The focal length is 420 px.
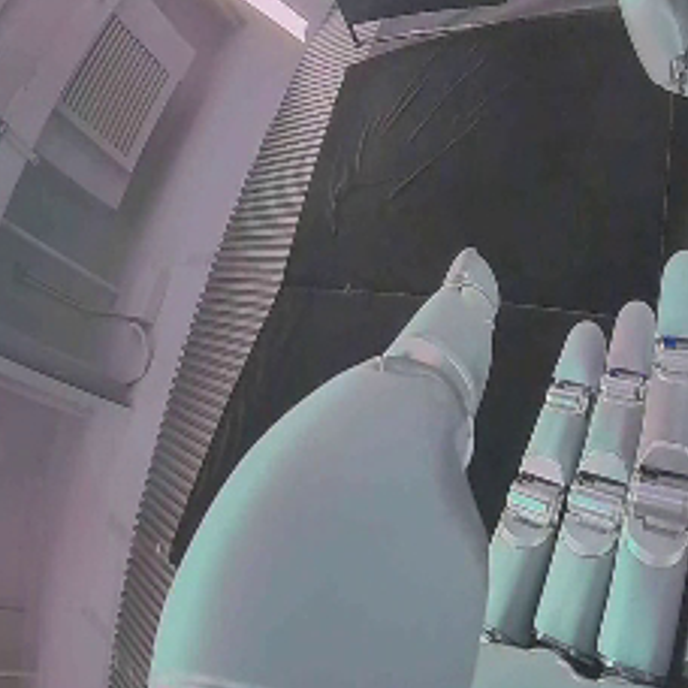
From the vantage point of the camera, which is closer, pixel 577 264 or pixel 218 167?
pixel 577 264

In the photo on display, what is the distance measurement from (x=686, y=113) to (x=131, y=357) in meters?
2.101

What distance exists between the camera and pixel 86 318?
6.352 ft

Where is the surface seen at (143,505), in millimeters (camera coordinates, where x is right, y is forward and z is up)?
(-805, 1501, -473)

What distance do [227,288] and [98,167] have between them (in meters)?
1.046

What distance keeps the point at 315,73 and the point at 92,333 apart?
56.52 inches

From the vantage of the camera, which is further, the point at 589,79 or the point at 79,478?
the point at 79,478

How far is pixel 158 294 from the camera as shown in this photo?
1859mm

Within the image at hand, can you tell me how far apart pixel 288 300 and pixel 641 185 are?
0.936 m

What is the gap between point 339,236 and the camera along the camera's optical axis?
1.154 metres

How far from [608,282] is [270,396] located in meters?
0.864

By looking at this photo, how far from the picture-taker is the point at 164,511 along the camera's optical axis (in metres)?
1.396

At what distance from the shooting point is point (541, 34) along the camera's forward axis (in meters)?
0.960

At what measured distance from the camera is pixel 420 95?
1.145m

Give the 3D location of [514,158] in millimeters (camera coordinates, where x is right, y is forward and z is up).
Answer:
(379, 873, 357)

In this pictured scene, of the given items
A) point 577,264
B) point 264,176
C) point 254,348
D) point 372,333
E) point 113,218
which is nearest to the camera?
point 577,264

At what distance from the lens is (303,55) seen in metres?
1.801

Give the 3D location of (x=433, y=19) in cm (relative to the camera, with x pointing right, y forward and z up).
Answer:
(26.0, 127.3, 91.3)

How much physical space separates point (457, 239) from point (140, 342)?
1.504 metres

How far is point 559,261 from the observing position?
0.728 metres

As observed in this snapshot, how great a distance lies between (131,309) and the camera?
187.4 cm

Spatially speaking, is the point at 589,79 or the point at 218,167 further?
the point at 218,167

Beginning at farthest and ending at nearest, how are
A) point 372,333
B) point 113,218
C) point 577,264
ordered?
point 113,218 → point 372,333 → point 577,264
